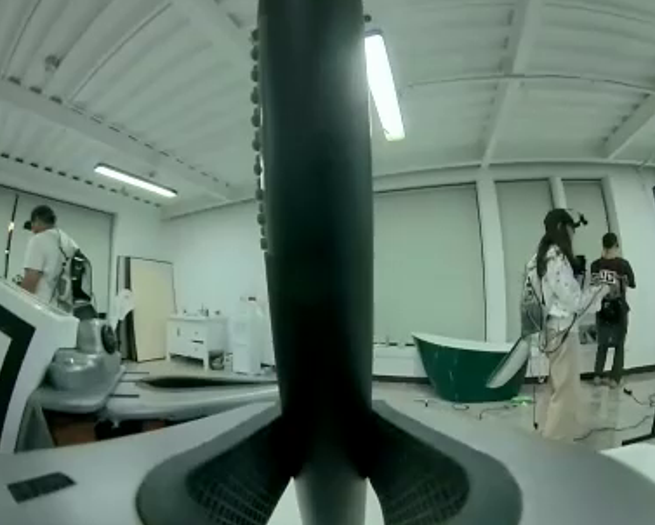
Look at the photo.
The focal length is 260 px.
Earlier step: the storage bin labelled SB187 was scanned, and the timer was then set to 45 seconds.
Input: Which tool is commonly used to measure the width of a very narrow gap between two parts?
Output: A feeler gauge
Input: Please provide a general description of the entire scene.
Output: The photograph shows a bright indoor room with pale walls, a white beamed ceiling and long strip lights, seen through a wide-angle lens. A dark vertical column dominates the centre, with a grey surface in the foreground. People wearing dark caps or carrying backpacks stand on either side, and a green tub and a white cabinet are placed near the walls.
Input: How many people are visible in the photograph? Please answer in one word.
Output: Three
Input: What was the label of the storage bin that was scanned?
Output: SB187
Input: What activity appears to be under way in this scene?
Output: Working with wearable equipment
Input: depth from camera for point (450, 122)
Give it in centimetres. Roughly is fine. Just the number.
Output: 302
